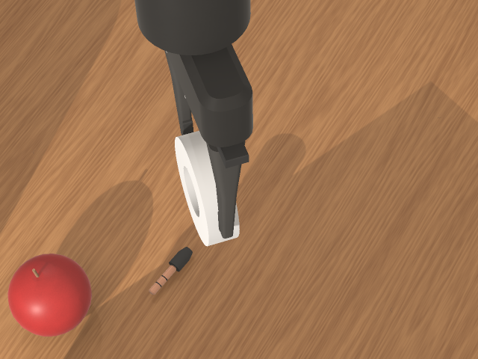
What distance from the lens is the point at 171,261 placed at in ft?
3.024

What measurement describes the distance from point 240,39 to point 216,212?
465mm

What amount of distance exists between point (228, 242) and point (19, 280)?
0.179 metres

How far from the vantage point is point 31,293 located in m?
0.869

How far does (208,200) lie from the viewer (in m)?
0.624

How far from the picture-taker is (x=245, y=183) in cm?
96.8

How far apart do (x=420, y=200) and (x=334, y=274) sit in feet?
0.331

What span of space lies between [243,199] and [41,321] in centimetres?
20.8

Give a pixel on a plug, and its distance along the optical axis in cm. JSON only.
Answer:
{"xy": [174, 266], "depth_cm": 92.2}

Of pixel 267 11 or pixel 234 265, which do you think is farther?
pixel 267 11

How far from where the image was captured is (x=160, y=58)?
3.510 ft

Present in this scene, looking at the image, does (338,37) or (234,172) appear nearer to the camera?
(234,172)

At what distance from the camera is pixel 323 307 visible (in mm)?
885

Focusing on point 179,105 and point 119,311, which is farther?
point 119,311

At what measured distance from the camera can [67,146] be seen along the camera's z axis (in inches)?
40.47

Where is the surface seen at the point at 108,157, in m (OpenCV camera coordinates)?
(-0.121, -0.020, 1.012)

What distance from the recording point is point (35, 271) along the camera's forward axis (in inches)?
34.15

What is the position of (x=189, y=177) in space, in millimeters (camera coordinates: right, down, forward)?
(-31, -1, 670)
